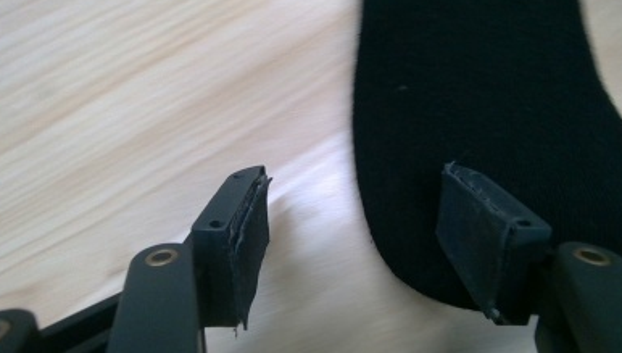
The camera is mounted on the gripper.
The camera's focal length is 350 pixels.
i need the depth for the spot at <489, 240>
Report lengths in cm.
7.1 centimetres

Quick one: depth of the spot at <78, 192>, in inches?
4.9 inches

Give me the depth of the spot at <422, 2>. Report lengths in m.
0.134 metres

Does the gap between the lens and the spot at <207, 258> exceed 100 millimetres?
no

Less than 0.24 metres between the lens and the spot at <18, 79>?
yes

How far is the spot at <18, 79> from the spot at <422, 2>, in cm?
16.4 centimetres

